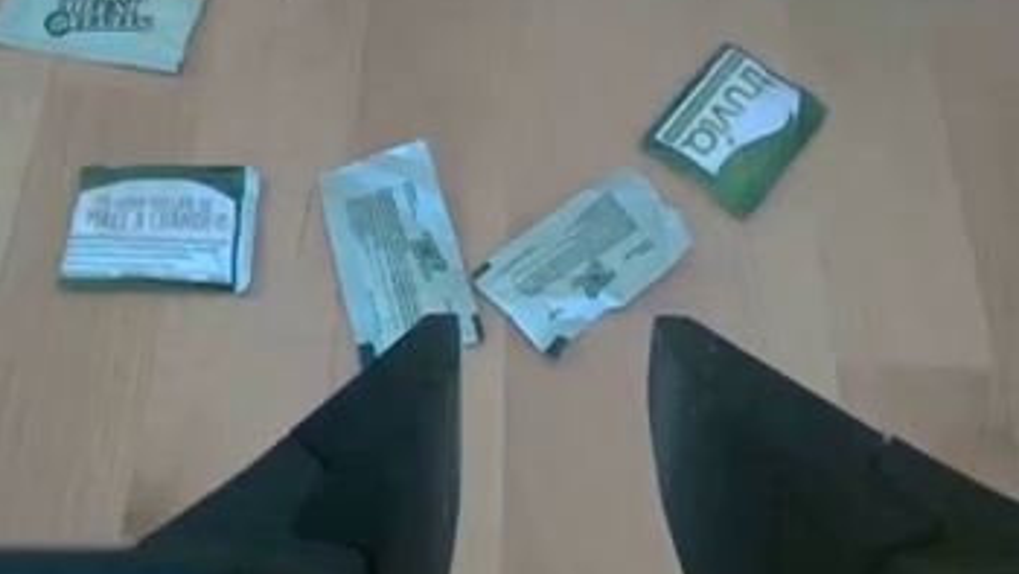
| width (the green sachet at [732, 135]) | 4.0 cm |
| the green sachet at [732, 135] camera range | 29.3 cm |
